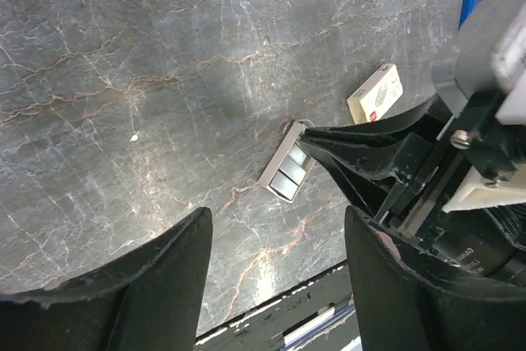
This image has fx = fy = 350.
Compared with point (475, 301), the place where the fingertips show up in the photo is higher.
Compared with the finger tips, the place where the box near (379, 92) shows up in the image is higher.
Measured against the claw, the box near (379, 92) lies right.
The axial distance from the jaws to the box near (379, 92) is 6 inches.
